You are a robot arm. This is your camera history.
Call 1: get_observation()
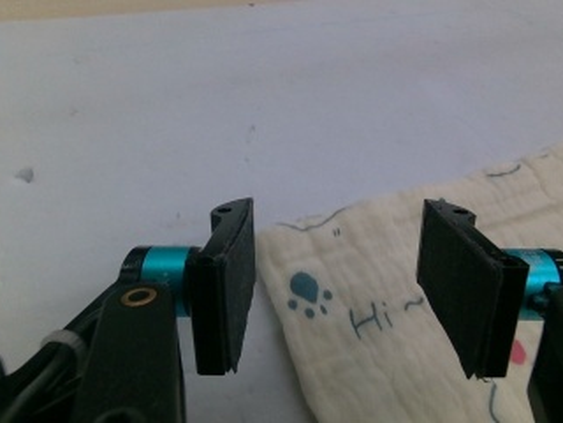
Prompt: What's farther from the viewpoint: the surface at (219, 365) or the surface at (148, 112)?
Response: Farther: the surface at (148, 112)

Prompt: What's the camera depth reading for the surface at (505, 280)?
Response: The depth is 6.7 cm.

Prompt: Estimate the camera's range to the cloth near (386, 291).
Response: The camera is 13.2 cm from the cloth near (386, 291).

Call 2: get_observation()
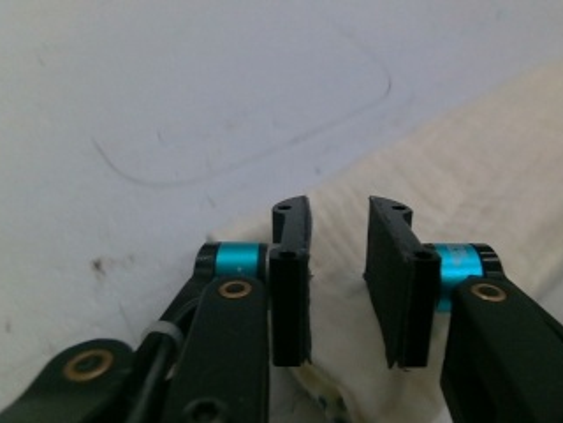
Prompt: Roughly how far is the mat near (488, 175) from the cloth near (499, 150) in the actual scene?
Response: roughly 1.9 cm

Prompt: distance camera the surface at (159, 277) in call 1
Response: About 7.6 cm.

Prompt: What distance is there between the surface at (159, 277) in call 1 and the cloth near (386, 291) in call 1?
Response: Just about 8.4 cm.

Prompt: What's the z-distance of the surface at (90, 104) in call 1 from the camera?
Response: 16.1 cm, roughly.

